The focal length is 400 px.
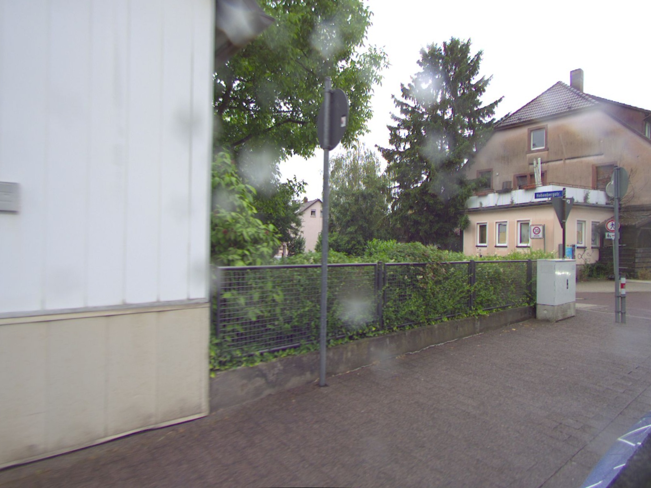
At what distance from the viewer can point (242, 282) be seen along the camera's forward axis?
4.45 metres

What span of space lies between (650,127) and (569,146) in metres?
4.35

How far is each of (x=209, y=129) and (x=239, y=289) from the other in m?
1.92

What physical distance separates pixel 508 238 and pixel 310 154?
48.7 ft

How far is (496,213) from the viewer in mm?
24132

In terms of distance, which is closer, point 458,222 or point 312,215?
point 458,222

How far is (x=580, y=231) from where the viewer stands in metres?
21.7

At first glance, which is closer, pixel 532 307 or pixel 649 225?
pixel 532 307

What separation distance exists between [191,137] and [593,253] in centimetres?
2452

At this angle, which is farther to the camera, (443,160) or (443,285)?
(443,160)

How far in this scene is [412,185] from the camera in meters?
31.6

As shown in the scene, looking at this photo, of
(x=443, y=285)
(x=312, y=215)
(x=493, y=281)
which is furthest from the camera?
(x=312, y=215)

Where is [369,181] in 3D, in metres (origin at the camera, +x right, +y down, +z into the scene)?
(4.57, -6.35, 42.56)

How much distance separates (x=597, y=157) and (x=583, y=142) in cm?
119

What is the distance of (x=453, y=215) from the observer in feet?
90.4

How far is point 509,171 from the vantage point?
2834 cm

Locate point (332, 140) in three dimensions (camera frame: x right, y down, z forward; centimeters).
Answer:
(7, -100, 405)

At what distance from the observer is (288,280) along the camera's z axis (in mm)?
4326

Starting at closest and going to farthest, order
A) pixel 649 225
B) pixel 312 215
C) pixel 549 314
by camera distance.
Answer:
pixel 549 314 → pixel 649 225 → pixel 312 215

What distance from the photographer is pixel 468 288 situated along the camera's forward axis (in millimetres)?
6464

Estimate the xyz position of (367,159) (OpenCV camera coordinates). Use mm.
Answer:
(4448, -8819, 43942)

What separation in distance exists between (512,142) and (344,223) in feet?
61.4

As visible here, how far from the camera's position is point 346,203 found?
43.9 m
